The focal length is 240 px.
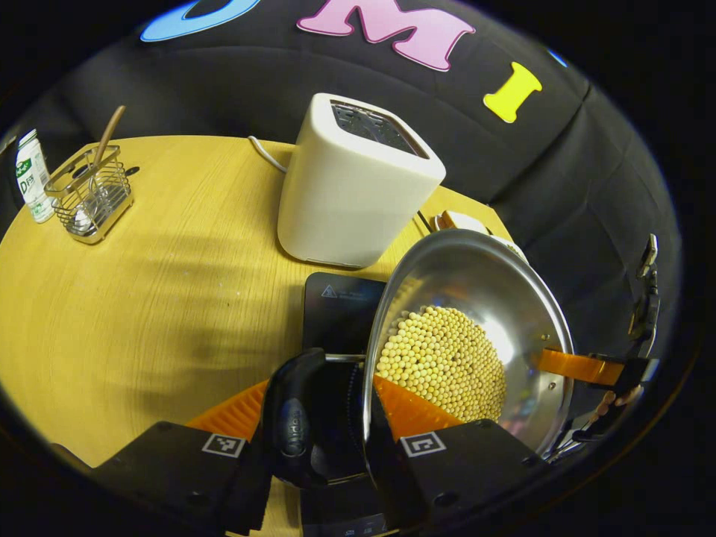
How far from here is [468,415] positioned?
165 mm

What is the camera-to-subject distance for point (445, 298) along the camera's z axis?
232mm

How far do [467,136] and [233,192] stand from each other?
628mm

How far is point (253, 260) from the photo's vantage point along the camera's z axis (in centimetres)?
25.4

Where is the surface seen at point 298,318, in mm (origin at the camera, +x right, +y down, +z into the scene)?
(-60, 58, 236)

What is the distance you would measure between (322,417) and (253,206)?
302mm

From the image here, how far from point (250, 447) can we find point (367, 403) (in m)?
0.06

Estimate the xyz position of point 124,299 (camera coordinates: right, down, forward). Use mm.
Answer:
(-239, 36, 157)

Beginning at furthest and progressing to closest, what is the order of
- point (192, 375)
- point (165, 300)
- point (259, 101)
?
point (259, 101), point (165, 300), point (192, 375)

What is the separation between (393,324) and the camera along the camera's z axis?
196 mm

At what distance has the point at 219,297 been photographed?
0.21 metres

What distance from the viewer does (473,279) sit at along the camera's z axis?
0.23 m

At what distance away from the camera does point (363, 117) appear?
0.25 metres

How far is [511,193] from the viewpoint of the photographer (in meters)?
0.75

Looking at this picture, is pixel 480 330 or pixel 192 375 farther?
pixel 480 330

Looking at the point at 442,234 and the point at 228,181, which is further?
the point at 228,181

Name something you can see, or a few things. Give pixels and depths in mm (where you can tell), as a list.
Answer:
- black induction cooktop [340,302]: 213 mm
- toaster [357,189]: 187 mm
- wire basket [89,195]

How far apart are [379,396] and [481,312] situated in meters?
0.19
